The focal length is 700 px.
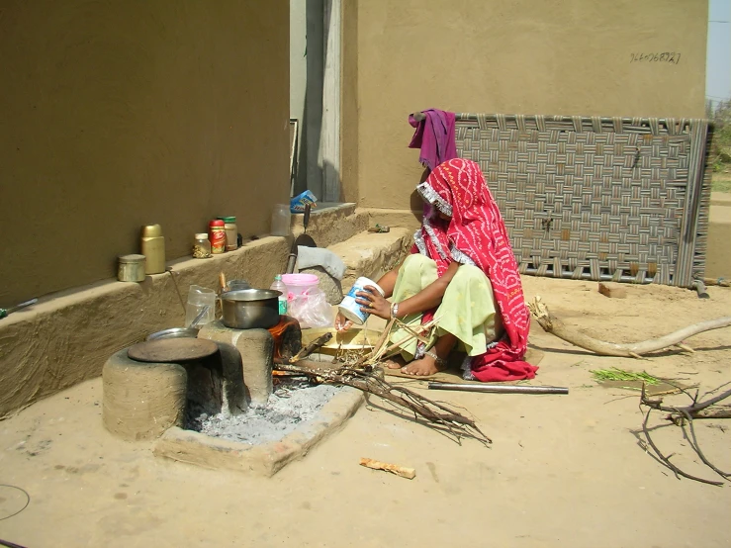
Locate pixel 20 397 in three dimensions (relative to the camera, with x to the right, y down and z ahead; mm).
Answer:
(-1486, 530, 3012)

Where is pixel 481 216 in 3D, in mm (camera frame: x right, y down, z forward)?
(664, -332, 4012)

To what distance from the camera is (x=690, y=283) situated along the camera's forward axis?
263 inches

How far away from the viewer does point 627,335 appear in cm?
508

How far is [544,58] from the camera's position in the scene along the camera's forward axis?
24.0ft

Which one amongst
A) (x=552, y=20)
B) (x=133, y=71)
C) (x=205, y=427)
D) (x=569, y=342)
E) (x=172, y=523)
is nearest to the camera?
(x=172, y=523)

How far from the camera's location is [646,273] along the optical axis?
22.4 ft

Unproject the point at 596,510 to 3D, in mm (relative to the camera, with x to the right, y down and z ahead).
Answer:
(847, 866, 2559)

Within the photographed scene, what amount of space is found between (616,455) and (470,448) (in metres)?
0.63

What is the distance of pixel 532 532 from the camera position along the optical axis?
2398 millimetres

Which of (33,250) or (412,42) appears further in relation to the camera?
(412,42)

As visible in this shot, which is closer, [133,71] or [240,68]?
[133,71]

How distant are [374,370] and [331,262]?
1939 millimetres

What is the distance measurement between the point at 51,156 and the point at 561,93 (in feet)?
18.2

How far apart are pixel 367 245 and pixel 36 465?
4484mm

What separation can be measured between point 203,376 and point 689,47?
619cm

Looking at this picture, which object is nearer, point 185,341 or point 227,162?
point 185,341

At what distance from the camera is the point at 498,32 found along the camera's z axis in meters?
7.36

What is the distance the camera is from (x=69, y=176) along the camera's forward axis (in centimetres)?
337

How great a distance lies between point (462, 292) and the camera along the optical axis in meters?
3.86

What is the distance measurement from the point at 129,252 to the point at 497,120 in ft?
14.3

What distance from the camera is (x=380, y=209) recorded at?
798 centimetres

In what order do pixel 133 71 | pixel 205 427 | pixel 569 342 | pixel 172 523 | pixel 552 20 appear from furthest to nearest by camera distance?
pixel 552 20, pixel 569 342, pixel 133 71, pixel 205 427, pixel 172 523
